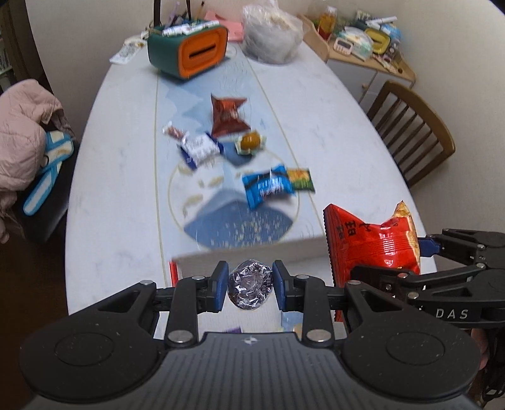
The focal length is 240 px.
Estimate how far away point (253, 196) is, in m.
0.42
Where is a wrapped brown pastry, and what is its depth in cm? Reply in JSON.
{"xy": [249, 142], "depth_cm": 46.9}
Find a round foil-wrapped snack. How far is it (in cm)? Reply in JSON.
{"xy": [249, 289], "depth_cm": 14.6}
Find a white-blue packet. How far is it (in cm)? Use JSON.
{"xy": [199, 148], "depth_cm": 45.1}
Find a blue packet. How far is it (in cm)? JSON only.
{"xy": [268, 188], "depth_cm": 41.4}
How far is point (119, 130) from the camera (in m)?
0.47
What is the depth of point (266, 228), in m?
0.42
